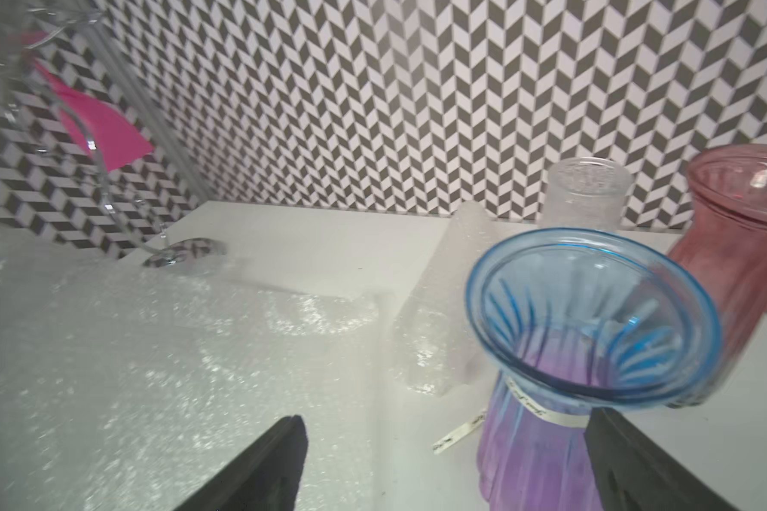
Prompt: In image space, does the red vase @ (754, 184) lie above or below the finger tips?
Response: The red vase @ (754, 184) appears above the finger tips in the 2D image.

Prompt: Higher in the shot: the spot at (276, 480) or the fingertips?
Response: The fingertips are higher in the shot.

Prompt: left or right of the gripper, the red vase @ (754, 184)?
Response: I'm going with right.

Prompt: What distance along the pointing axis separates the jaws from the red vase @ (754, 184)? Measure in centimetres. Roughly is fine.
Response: Roughly 16 centimetres.

